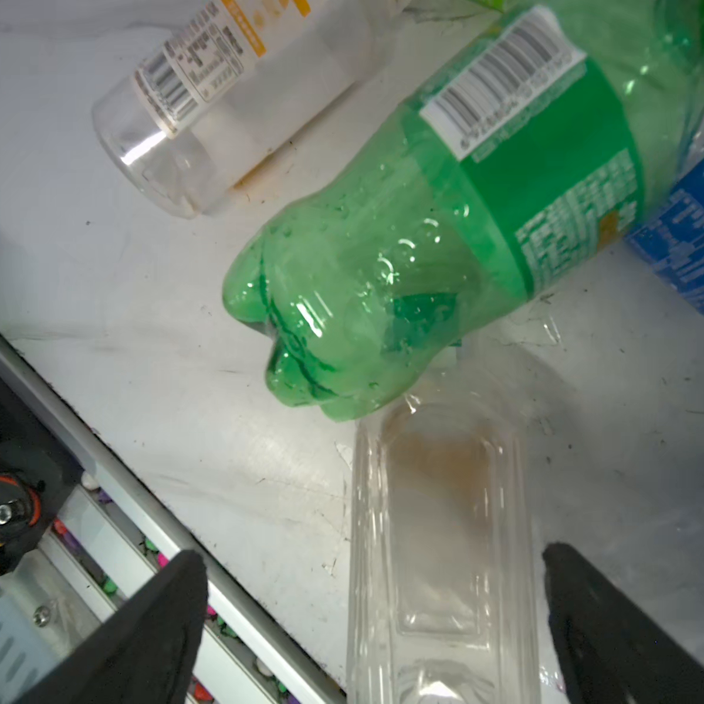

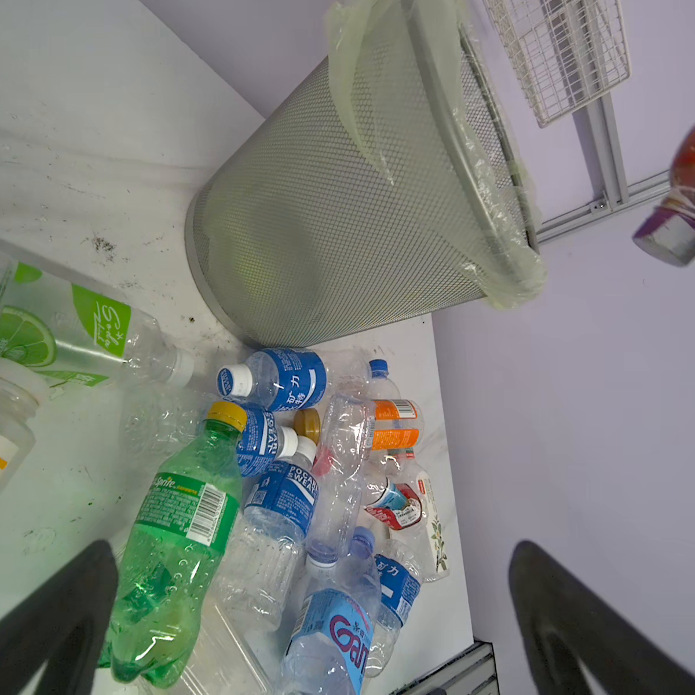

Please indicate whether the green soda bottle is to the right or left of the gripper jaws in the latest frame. left
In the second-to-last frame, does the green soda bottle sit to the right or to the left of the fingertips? right
